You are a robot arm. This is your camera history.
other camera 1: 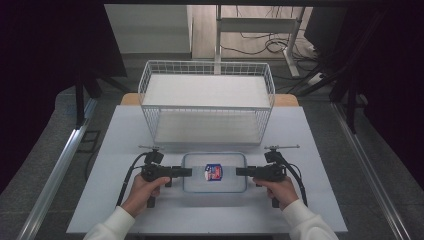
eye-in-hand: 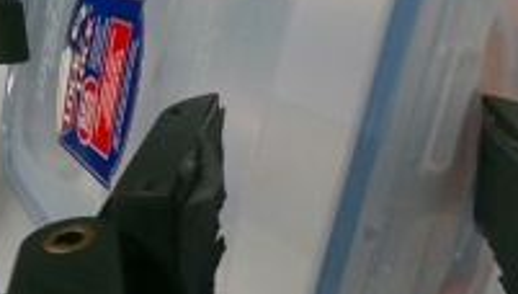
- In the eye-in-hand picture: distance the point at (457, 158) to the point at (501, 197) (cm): 1.1
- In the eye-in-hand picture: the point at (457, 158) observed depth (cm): 9.2
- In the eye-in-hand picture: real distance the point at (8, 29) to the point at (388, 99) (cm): 16.8
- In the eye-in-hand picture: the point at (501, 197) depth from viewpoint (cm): 8.4
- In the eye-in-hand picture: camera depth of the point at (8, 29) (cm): 20.3
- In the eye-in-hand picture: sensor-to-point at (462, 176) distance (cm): 9.4
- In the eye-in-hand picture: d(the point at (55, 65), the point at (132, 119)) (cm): 6.0
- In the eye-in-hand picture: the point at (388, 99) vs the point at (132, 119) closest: point at (388, 99)
